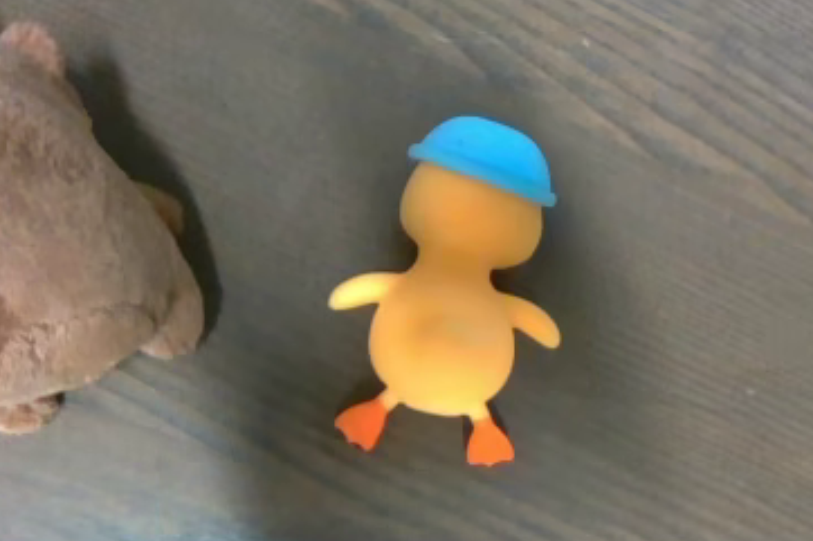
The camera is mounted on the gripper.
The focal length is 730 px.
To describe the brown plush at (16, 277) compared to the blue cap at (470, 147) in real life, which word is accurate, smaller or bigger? bigger
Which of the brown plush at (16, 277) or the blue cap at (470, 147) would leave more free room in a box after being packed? the blue cap
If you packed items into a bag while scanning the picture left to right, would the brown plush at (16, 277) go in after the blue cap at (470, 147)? no
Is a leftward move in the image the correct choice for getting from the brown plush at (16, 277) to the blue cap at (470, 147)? no
